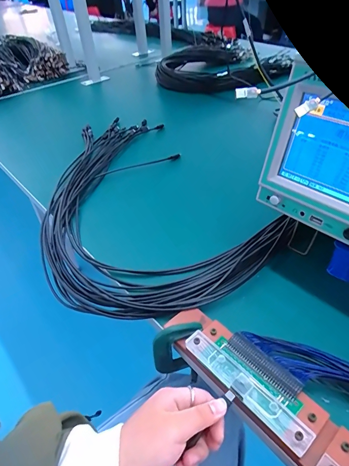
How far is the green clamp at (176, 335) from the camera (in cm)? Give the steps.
Endpoints: (176, 324), (176, 371)
True span ≈ 5.6 cm
Span in pixels = 371 - 324 = 47 px
Focal length ≈ 320 px
Depth = focal length * true span / span in pixels = 320 * 5.6 / 47 = 38.1 cm
